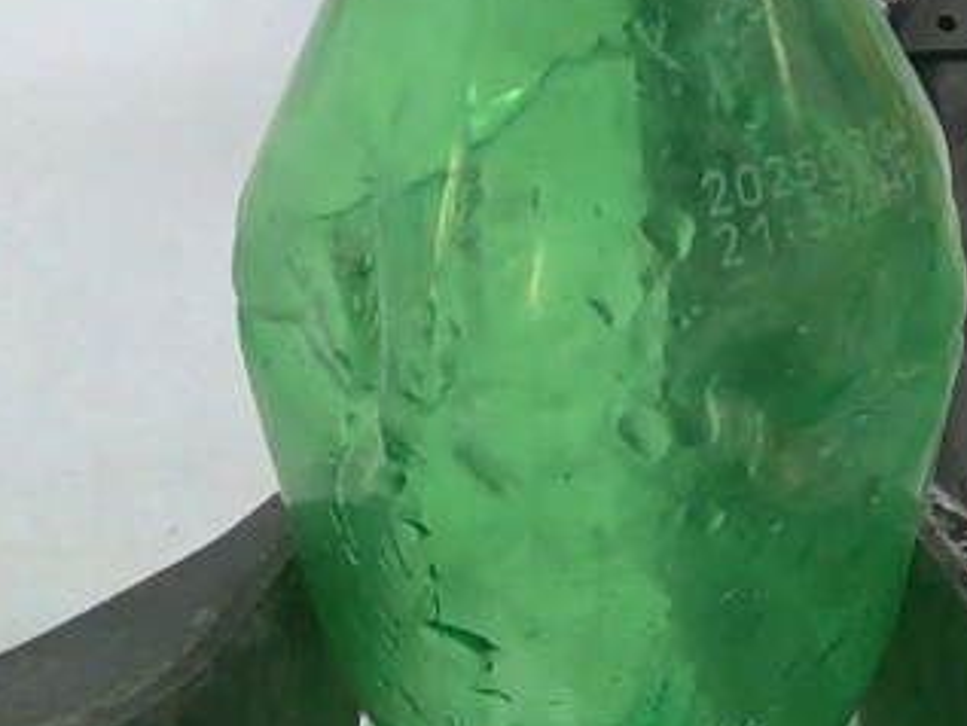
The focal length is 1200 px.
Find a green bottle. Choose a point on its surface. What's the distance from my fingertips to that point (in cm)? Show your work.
Where the fingertips would meet: at (617, 471), depth ≈ 14.9 cm
Green bottle: at (605, 288), depth ≈ 8.1 cm
Ahead = object depth - fingertip depth = 8.1 - 14.9 = -6.8 cm
Right of the fingertips ≈ 0.0 cm
Down from the fingertips ≈ -2.0 cm
Distance = √(ahead² + right² + down²) = √((-6.8)² + 0.0² + (-2.0)²) = 7.1 cm
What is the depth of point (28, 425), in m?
0.33
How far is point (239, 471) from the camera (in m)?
0.33
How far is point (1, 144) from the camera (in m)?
0.36
